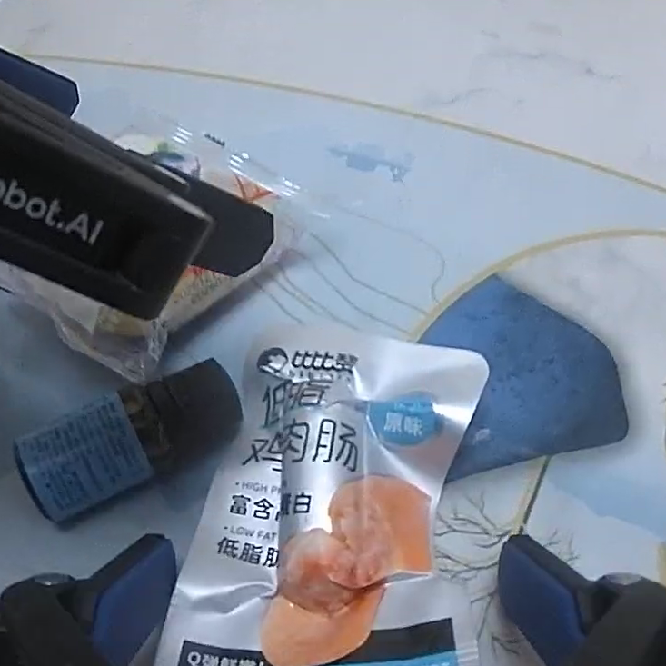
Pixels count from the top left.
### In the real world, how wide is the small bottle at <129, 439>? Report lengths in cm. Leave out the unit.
2.4

